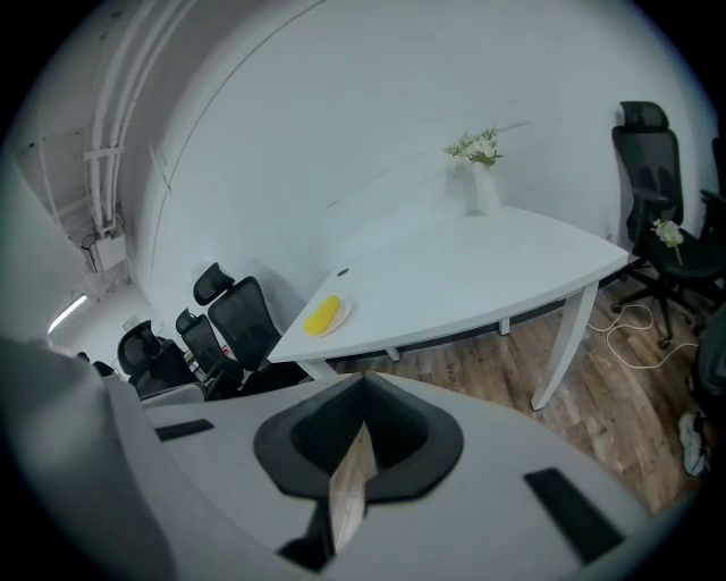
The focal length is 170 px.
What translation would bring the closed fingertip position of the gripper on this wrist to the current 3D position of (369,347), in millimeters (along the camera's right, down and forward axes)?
(18, 73, 247)

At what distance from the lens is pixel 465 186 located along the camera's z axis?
2.152ft

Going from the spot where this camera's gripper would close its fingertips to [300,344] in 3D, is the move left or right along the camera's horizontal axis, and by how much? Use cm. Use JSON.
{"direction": "left", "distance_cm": 18.5}

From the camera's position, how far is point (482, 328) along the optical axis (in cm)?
102.7

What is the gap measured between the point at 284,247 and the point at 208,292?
0.68 m

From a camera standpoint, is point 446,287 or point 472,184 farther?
point 472,184

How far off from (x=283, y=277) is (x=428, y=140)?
1181 millimetres

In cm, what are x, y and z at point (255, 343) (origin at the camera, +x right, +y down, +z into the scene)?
(-79.6, 40.1, 110.7)

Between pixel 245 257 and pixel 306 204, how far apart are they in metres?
0.68

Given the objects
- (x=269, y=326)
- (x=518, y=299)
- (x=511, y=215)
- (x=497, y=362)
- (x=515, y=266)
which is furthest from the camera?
(x=269, y=326)

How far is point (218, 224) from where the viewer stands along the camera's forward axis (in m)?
1.04

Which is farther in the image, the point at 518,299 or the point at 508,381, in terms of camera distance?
the point at 508,381

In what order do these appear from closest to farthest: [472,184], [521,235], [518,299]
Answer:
1. [518,299]
2. [521,235]
3. [472,184]

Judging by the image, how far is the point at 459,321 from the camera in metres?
0.28

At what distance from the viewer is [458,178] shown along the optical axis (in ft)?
2.12

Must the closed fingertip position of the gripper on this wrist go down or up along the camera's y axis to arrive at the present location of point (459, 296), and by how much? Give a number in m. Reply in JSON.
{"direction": "up", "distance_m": 0.037}

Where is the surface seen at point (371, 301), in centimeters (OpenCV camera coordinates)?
(2.1, 3.6, 49.2)

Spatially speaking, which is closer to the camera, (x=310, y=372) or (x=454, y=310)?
(x=454, y=310)

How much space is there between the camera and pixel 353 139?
0.65 meters

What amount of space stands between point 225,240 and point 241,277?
332 mm

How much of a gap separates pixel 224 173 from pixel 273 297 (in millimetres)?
992

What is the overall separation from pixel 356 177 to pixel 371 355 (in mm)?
1300

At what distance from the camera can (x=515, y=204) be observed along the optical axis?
62.2 centimetres

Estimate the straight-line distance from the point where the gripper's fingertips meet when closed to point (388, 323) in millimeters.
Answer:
270

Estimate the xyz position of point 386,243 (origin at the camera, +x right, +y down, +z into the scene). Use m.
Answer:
(0.116, -0.239, 0.883)

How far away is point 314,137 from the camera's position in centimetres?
66.9

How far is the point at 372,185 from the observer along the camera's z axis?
749 mm
